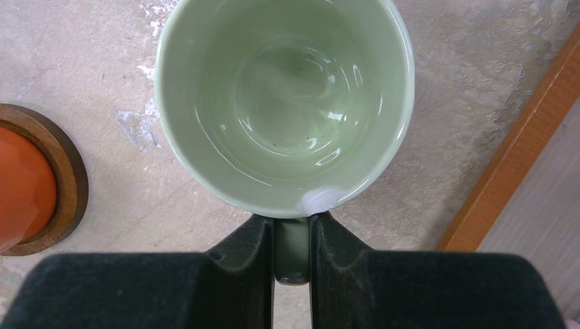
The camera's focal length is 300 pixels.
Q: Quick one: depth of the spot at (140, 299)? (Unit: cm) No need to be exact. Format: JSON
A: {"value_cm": 3}
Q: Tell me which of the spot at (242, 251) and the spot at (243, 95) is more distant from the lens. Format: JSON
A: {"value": "spot at (243, 95)"}
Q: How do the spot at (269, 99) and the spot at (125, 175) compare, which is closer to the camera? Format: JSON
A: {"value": "spot at (269, 99)"}
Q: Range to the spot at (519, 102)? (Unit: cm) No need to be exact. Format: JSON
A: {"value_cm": 19}
